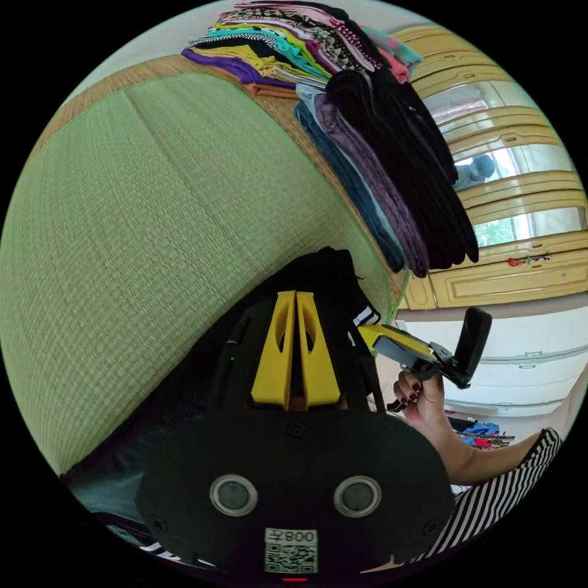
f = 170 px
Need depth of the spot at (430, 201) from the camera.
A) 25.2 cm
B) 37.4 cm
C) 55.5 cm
A) 25.2 cm

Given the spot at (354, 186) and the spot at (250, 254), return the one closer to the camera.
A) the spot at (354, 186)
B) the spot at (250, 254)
B) the spot at (250, 254)

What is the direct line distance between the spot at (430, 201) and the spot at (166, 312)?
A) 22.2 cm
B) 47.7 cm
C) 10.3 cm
B) 47.7 cm

